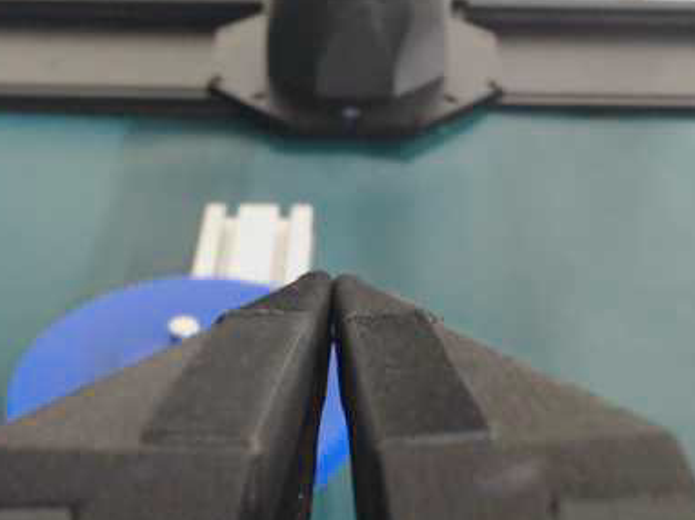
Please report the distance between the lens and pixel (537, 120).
I'd estimate 820 mm.
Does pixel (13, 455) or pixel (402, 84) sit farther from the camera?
Pixel (402, 84), it's more distant.
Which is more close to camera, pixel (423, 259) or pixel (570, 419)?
Pixel (570, 419) is the nearer one.
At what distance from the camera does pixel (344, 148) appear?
That's 784 mm.
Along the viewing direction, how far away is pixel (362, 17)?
It's 756 mm away.
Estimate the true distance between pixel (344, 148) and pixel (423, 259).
~142 mm
